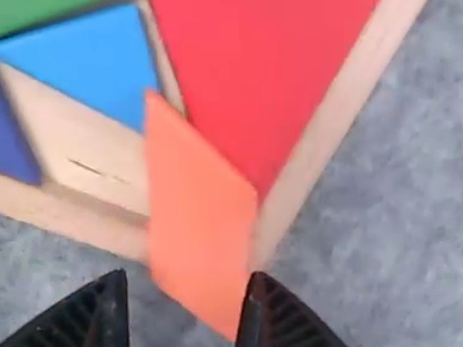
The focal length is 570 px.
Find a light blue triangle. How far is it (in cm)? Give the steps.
Position in the image: (92, 57)
Edge pixels: (61, 91), (102, 9)
Size in the image = sqrt((102 - 61)^2 + (91 - 9)^2) = 92 px
True size ≈ 2.0 cm
Depth = focal length * true size / size in the image = 570 * 2.0 / 92 = 12.4 cm
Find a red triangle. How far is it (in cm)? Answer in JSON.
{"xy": [263, 19], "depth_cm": 12.6}
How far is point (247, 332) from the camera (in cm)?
12.1
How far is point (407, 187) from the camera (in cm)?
16.0
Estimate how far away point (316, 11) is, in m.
0.128
